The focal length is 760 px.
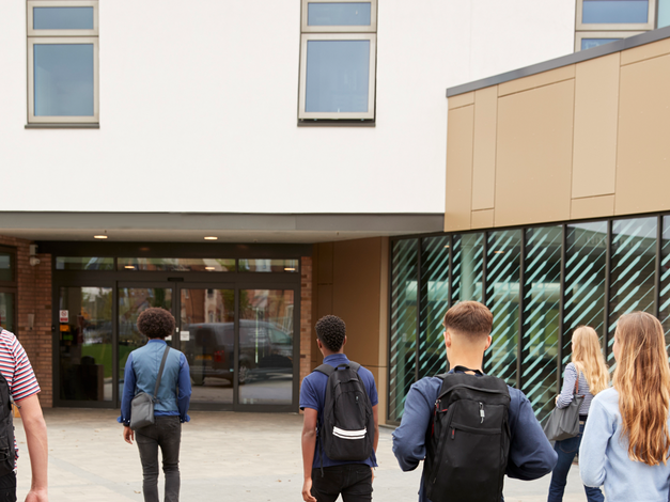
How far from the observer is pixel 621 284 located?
778 cm

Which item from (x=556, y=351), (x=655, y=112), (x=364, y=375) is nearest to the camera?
(x=364, y=375)

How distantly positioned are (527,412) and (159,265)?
10.3 m

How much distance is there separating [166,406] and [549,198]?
4817 mm

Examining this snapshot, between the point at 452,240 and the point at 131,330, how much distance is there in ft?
19.6

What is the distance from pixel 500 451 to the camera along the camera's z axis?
3142 mm

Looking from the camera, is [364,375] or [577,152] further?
[577,152]

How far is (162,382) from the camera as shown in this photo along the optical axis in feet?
18.8

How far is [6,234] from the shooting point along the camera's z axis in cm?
1161

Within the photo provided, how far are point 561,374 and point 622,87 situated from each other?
3193 mm

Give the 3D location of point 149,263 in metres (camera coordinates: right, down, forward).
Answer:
(-3.11, 0.21, 12.86)

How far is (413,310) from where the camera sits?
419 inches

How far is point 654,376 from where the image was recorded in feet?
11.0

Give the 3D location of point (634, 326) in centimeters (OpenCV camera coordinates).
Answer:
(139, 35, 346)

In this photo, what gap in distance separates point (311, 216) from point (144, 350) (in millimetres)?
4234

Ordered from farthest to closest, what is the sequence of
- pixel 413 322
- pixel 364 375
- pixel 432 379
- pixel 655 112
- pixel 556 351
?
pixel 413 322 → pixel 556 351 → pixel 655 112 → pixel 364 375 → pixel 432 379

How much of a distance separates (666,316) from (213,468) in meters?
4.92

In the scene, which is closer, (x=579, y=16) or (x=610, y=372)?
(x=610, y=372)

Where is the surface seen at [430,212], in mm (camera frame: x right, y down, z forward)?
(1228, -498, 9635)

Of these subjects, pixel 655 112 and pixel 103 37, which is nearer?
pixel 655 112

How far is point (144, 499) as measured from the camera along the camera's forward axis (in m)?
5.97

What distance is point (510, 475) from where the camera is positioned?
10.8 feet

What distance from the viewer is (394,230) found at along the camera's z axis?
9.74 metres
